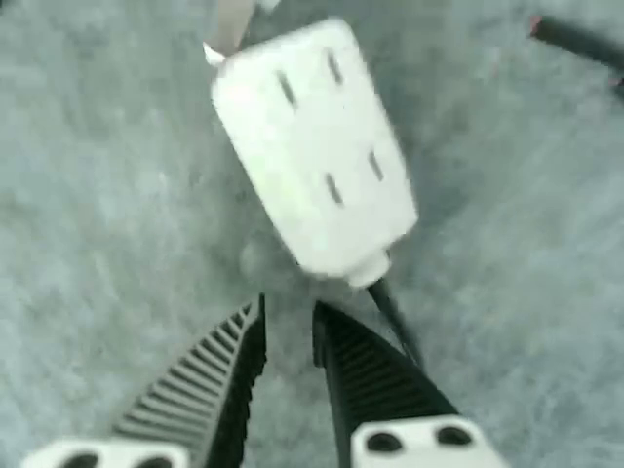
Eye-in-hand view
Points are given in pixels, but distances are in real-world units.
Between the spot at pixel 263,329 and the spot at pixel 158,355, how far is it? Use a full sentence.
Answer: The segment joining the spot at pixel 158,355 and the spot at pixel 263,329 has a length of 30mm.
Tell me the distance from the viewpoint to the spot at pixel 191,66. Use a full sentence.
Answer: Along the camera's viewing axis, the spot at pixel 191,66 is 101mm out.
how far the outlet socket at 312,146 from the spot at pixel 552,124
Use a full sentence.
Answer: The segment joining the outlet socket at 312,146 and the spot at pixel 552,124 has a length of 72mm.
